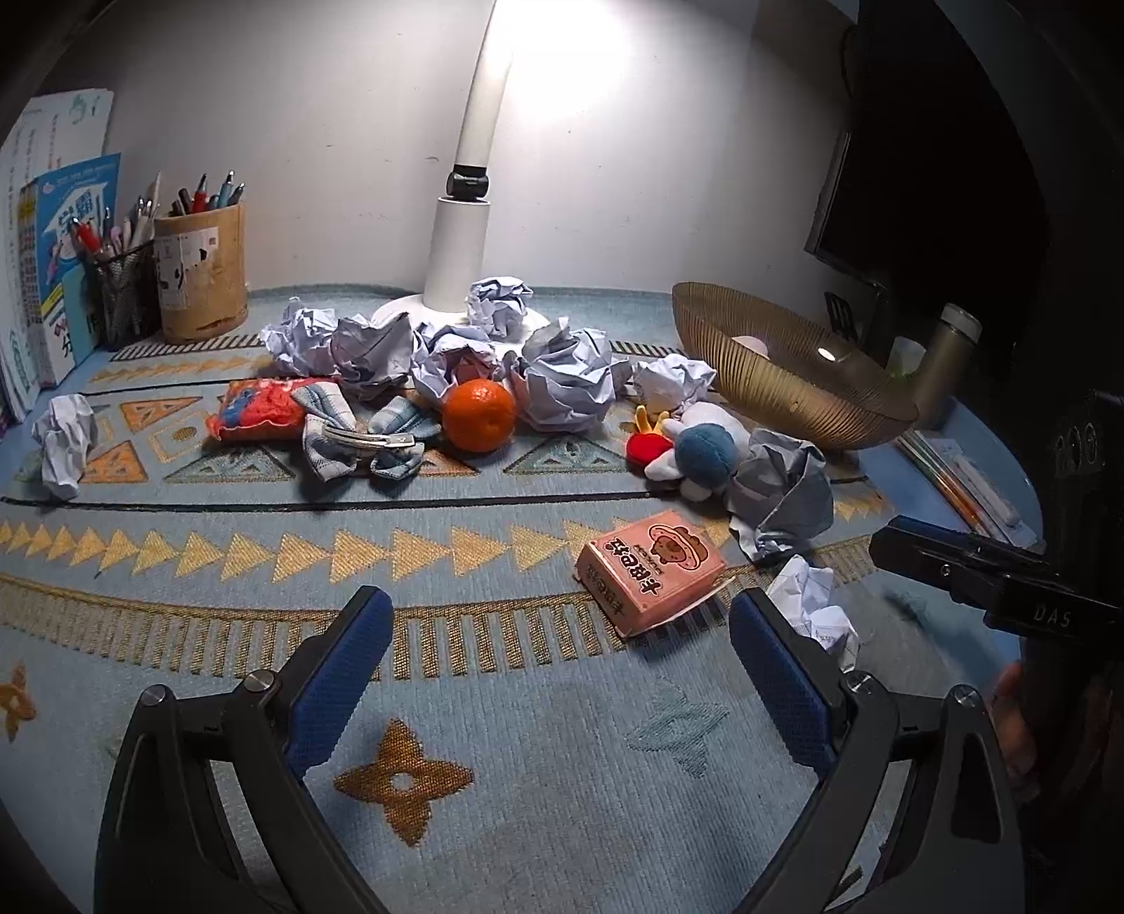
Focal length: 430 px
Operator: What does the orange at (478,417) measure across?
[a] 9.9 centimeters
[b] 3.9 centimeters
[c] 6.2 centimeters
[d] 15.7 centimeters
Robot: [b] 3.9 centimeters
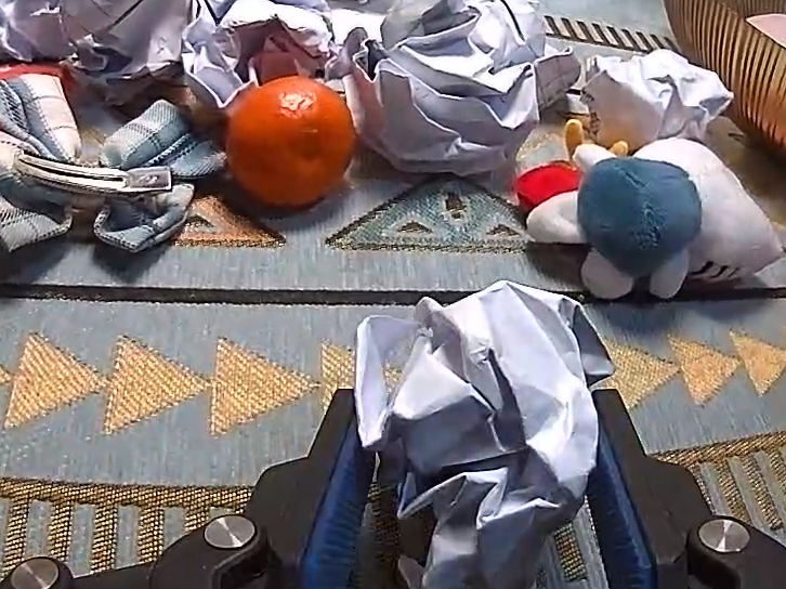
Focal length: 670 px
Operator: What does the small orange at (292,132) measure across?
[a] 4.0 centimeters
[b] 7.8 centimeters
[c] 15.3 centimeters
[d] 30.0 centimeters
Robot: [a] 4.0 centimeters
